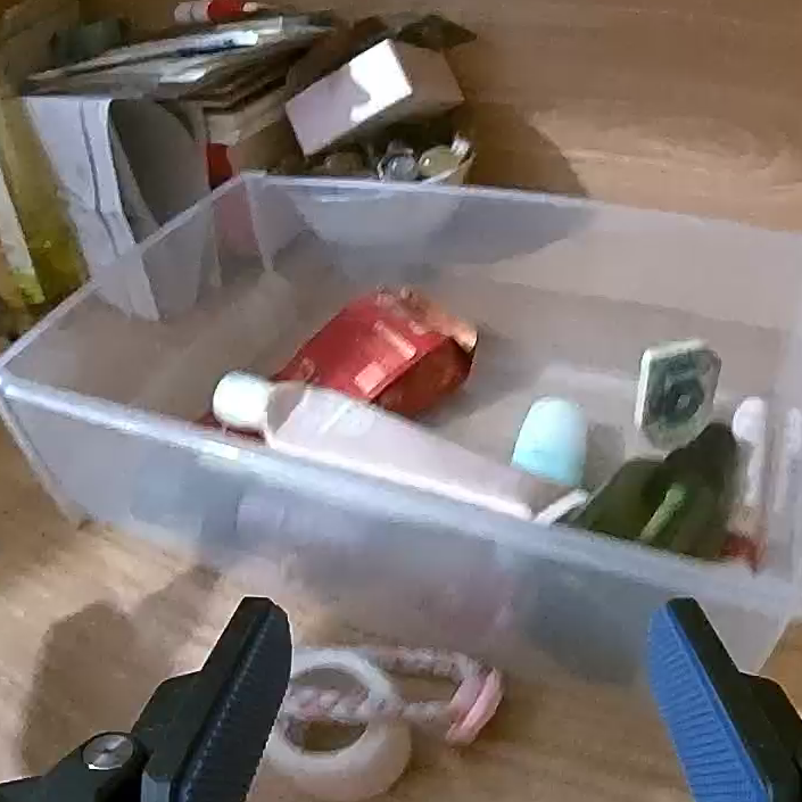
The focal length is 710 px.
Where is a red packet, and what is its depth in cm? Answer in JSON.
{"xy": [387, 356], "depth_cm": 26.9}
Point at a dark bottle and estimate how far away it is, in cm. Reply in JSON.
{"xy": [660, 493], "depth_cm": 20.8}
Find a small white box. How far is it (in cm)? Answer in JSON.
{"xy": [379, 93], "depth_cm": 32.1}
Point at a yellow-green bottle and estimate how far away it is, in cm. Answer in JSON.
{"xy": [11, 185], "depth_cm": 31.6}
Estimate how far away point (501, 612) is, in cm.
17.0
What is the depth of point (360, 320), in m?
0.29
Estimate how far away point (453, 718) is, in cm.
18.3
